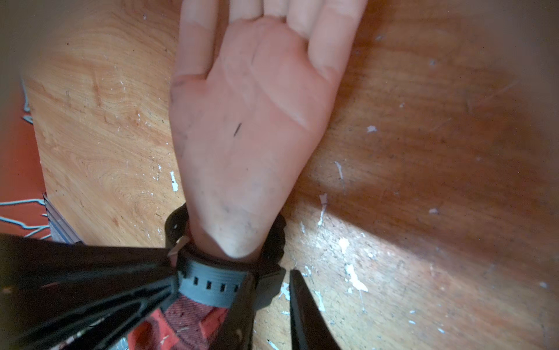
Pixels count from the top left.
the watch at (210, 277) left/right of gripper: Left.
